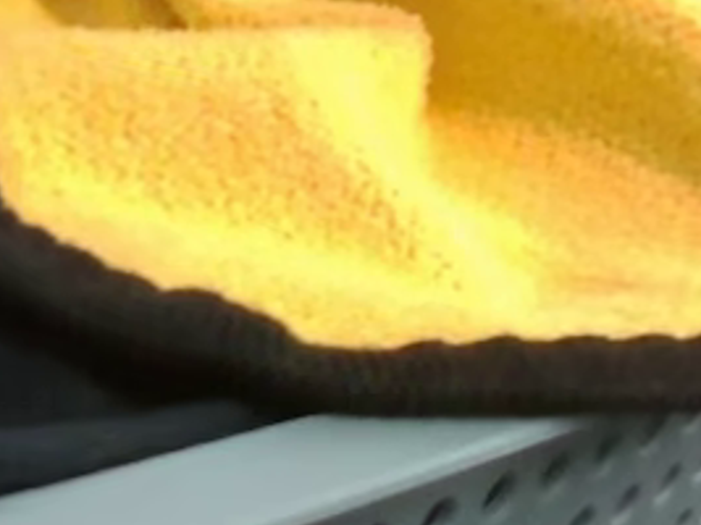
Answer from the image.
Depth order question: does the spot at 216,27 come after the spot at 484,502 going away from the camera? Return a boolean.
true
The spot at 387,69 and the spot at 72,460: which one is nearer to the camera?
the spot at 72,460
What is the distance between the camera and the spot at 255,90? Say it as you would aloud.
seventeen centimetres
